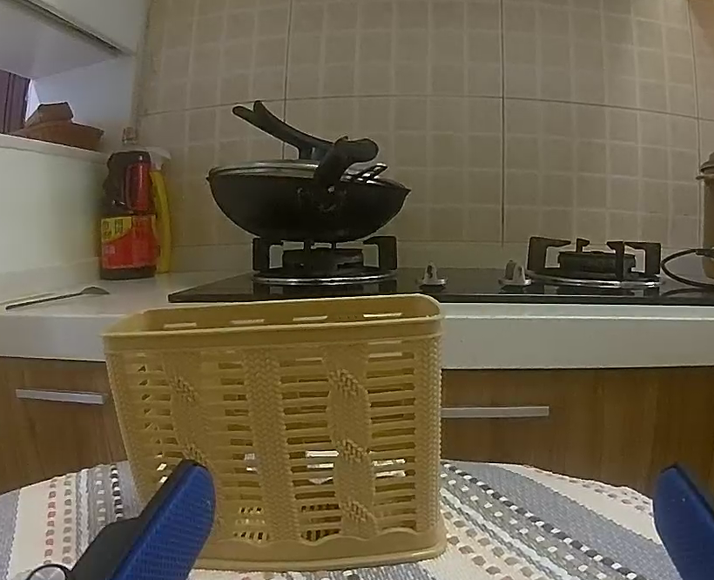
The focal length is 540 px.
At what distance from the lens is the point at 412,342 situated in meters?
0.26

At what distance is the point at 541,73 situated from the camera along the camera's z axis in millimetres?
1000

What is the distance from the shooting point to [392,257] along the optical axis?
0.81 m

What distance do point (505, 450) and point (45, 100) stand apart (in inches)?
50.06

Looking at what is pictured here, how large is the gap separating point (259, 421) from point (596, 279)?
583mm

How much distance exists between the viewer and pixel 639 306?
52.6cm

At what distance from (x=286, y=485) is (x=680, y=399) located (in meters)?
0.43

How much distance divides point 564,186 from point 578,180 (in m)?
0.03

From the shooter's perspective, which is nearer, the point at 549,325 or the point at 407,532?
the point at 407,532

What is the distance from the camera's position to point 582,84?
3.251ft

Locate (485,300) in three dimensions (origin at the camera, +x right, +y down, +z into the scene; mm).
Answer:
(137, 11, 565)

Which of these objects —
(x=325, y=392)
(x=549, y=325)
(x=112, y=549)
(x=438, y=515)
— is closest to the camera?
(x=112, y=549)

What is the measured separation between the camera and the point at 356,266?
2.641 ft

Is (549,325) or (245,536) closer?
(245,536)

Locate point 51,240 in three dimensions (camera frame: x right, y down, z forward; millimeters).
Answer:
(-547, -93, 843)

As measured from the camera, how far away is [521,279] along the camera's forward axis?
0.60m

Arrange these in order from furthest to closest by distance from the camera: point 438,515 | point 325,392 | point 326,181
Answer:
point 326,181 > point 438,515 > point 325,392

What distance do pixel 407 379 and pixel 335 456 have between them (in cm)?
5.6

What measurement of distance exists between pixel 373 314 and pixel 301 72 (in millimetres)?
884

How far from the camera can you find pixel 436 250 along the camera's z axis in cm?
106.6

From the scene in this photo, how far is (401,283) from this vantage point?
2.437 feet

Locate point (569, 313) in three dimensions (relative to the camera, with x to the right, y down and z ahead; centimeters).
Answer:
(20.4, 2.1, 49.1)
